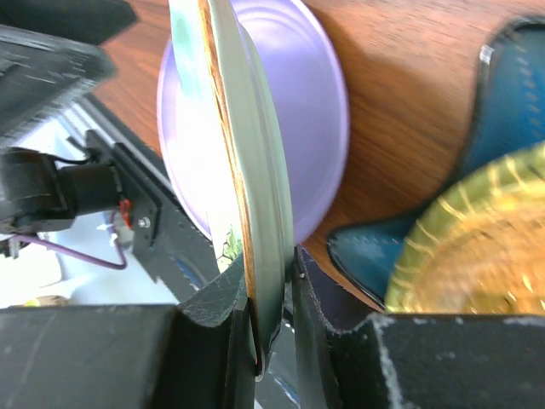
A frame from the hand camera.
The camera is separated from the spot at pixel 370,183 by 21.3 cm.
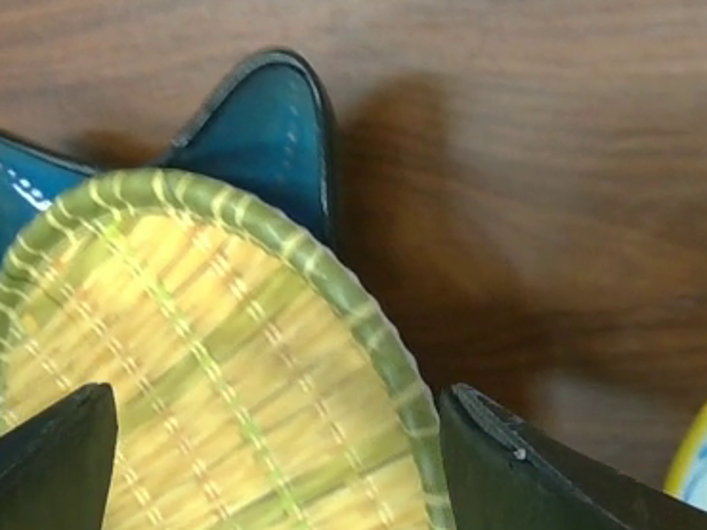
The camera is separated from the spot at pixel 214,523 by 21.8 cm.
